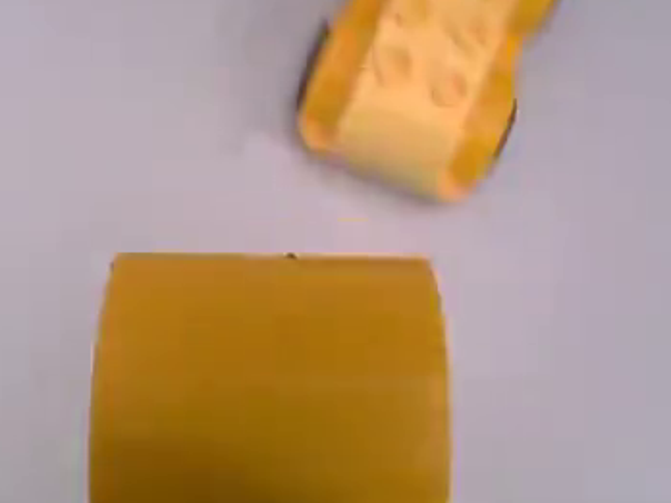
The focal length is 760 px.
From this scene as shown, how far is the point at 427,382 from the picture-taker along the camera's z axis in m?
0.07

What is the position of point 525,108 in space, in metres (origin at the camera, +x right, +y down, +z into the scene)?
(0.060, -0.045, 0.247)

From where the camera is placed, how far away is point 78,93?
23.3 cm

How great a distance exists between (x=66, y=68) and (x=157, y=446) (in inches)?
7.72

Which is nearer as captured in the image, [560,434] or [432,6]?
[432,6]

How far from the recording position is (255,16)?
240 mm

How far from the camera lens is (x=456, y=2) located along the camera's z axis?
206mm

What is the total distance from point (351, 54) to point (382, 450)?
0.520 ft

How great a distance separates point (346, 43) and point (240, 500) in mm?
165

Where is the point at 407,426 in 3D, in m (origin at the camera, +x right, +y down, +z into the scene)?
(0.006, 0.016, 0.069)

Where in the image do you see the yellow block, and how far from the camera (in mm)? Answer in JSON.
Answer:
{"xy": [268, 407], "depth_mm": 68}

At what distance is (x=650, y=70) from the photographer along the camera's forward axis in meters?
0.25

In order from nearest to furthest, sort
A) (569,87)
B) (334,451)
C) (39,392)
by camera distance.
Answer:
1. (334,451)
2. (39,392)
3. (569,87)

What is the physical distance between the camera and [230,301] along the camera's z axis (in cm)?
7.3

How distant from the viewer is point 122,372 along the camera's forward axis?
2.66 inches

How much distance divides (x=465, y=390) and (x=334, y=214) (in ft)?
0.23

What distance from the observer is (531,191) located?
0.806ft
